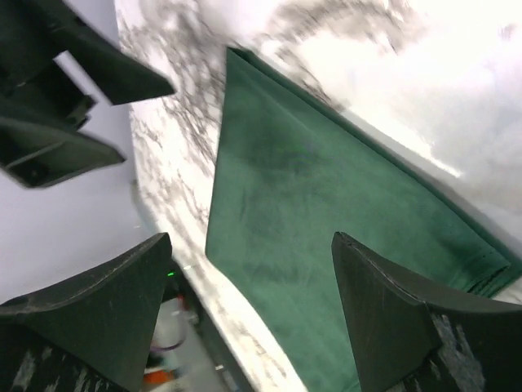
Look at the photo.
> How far forward must the end effector still travel before its fingertips draw even with the marble at (421, 73)?
A. 2.8 cm
B. 1.4 cm
C. 6.0 cm
C.
> How far forward must the end effector still travel before its fingertips draw even with the cloth at (299, 179)?
A. 18.3 cm
B. 8.6 cm
B.
> To grab the cloth at (299, 179), do I steer left or right?
A. right
B. left
A.
> Is the marble at (421, 73) to the gripper's left or to its right?
A. right
B. left
A.
